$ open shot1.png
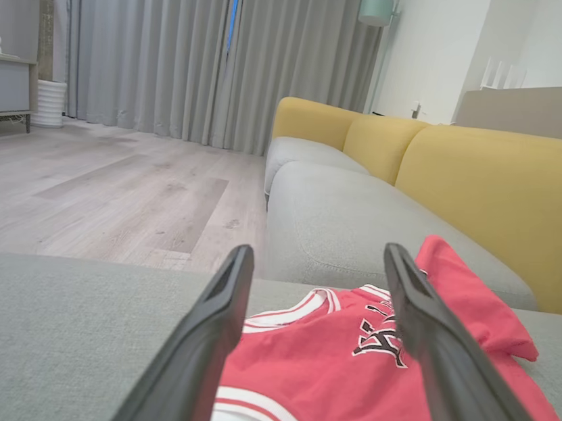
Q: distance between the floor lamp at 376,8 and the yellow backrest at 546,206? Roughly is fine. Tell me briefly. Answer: My estimate is 2.7 m.
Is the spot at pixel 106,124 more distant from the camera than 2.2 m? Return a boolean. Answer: true
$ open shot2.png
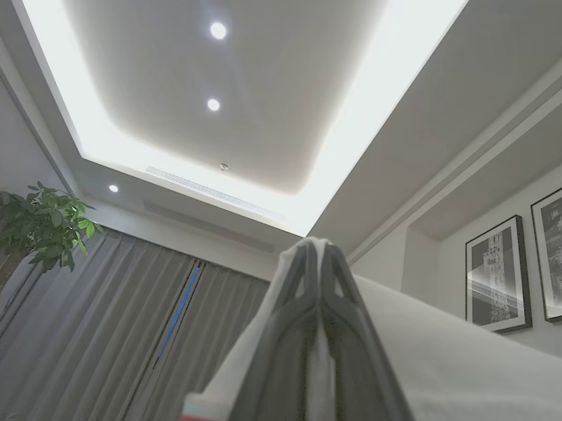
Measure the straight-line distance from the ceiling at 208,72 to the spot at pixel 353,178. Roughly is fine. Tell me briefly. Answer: I'd say 1.2 m.
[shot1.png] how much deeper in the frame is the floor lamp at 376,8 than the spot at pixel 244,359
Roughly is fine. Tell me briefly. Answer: Estimated 2.6 m.
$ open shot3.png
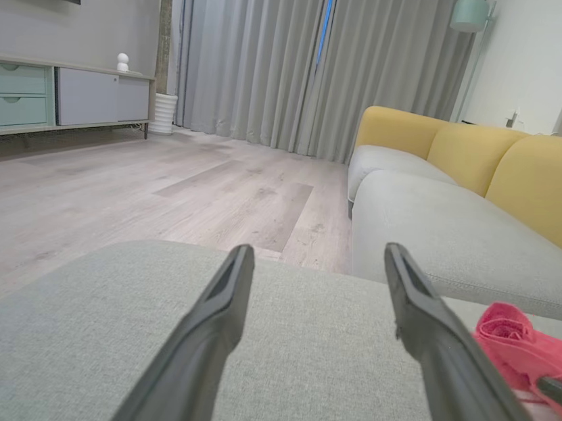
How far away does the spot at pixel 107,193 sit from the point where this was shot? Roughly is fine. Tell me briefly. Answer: Its depth is about 1.6 m.
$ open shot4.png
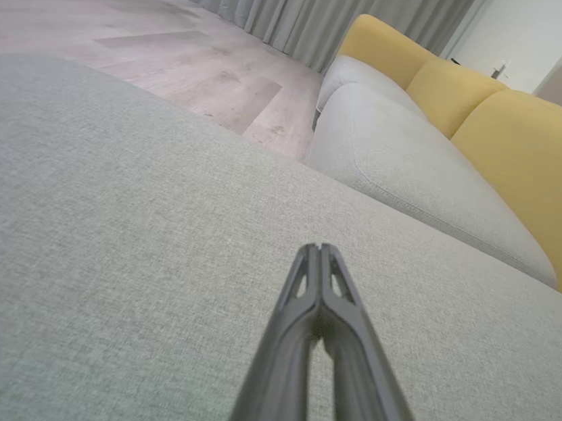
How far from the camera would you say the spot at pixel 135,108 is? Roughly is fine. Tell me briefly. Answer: Roughly 0.3 m.
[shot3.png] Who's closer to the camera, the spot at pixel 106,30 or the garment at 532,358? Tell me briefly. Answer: The garment at 532,358.
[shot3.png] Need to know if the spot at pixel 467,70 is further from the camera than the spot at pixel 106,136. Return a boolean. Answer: true
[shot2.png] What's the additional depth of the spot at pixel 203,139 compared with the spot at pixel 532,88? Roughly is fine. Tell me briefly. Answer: 1.3 m farther.
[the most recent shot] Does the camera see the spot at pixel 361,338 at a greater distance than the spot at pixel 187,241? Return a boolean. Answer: false
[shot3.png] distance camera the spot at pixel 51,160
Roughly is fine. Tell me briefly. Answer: Depth: 1.9 m.
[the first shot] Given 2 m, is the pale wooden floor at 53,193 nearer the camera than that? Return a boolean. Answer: true
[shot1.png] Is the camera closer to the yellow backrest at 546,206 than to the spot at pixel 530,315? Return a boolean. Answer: false
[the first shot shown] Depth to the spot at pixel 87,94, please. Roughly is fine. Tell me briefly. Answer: Approximately 3.5 m.
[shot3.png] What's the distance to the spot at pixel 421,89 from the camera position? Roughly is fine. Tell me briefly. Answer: I'd say 3.4 m.
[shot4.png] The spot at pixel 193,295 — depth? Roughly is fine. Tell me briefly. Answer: It's roughly 0.2 m from the lens.
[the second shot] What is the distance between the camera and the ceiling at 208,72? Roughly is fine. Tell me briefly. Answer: It's 2.3 m away.
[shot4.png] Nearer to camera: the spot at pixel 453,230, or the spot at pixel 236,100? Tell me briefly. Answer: The spot at pixel 453,230 is nearer.
